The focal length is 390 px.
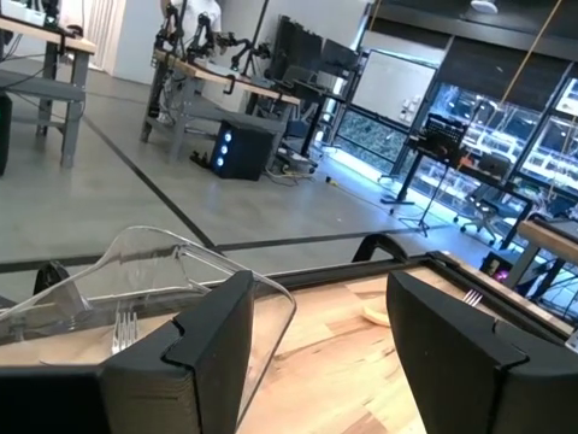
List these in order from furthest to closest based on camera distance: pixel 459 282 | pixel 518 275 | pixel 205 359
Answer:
pixel 518 275 > pixel 459 282 > pixel 205 359

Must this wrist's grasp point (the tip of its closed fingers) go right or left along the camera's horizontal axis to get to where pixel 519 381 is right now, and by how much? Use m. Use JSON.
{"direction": "right", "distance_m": 0.024}

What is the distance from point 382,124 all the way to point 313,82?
1.405 metres

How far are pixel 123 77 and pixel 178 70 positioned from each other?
7.231 feet

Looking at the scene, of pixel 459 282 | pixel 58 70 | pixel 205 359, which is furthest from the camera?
pixel 58 70

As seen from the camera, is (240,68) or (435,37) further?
(435,37)

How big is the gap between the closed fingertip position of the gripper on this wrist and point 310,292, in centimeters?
46.8

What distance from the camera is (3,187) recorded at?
6.604 feet

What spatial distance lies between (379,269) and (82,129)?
3.238m

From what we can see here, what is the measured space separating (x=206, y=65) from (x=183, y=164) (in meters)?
0.806

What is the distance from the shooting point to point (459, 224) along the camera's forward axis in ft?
12.602

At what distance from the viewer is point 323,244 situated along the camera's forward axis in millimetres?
2656

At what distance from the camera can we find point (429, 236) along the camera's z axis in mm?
3503

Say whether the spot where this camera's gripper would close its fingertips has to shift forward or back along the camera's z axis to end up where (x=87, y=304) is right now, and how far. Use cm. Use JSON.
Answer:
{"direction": "forward", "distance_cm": 24.7}

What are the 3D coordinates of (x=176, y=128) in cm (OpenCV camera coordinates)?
(-90.8, -71.1, 313.1)

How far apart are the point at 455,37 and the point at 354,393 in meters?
4.788

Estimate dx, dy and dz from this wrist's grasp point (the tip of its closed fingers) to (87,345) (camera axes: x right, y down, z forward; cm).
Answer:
(-19.0, 9.5, 23.4)

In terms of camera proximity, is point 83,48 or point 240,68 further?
point 240,68

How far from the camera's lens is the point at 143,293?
15.53 inches

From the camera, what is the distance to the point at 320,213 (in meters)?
3.222

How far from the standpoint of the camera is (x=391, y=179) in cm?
445.8

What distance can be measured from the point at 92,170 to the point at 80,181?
0.221 m

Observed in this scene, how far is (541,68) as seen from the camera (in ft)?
12.450

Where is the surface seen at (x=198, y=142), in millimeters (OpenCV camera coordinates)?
(-855, -694, 3656)

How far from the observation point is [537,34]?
12.585 ft

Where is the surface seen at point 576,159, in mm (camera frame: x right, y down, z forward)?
(2679, -533, 3640)

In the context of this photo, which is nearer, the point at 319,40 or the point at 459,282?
the point at 459,282
